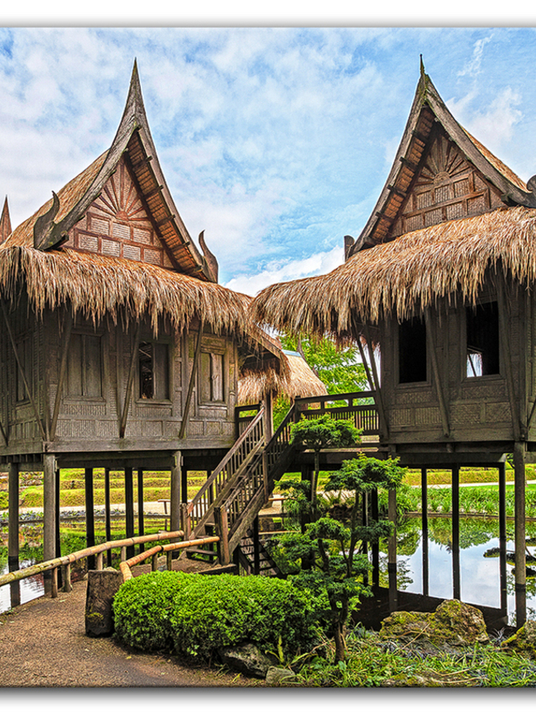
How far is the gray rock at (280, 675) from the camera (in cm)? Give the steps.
Opposite edges: (265, 674), (296, 679)
Actual size ≈ 23.2 cm
Size in the image = √((296 − 265)² + (679 − 674)²) = 31 px
Focal length ≈ 690 px
Distance from the camera = focal length × actual size / size in the image = 690 × 23.2 / 31 = 516.4 cm
